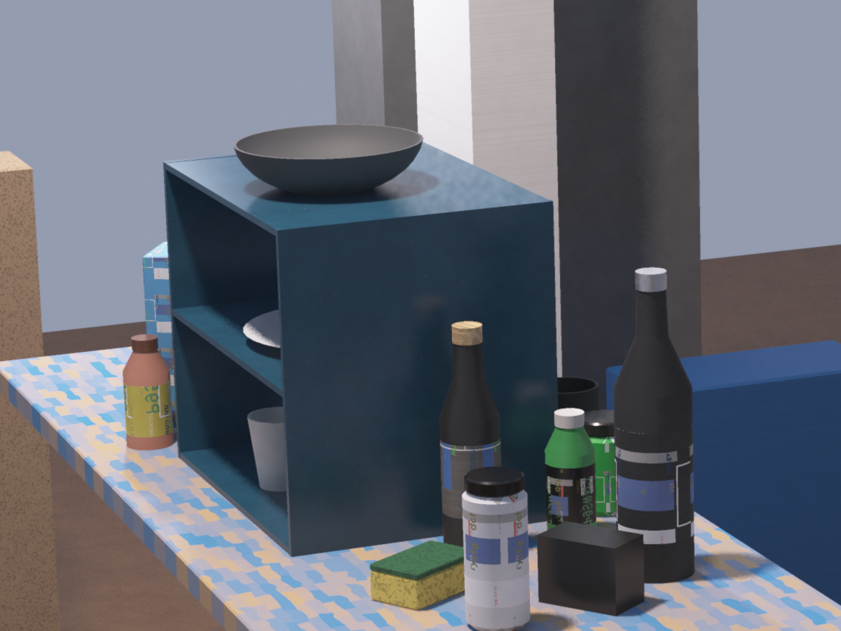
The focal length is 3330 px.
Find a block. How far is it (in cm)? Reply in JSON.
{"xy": [591, 568], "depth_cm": 313.4}
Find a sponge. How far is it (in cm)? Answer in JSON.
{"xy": [419, 575], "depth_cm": 315.6}
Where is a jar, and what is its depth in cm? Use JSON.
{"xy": [495, 549], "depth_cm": 306.9}
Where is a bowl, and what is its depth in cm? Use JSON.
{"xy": [329, 141], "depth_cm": 354.5}
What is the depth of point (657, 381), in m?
3.180
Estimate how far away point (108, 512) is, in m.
6.550
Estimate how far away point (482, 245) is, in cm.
334.3
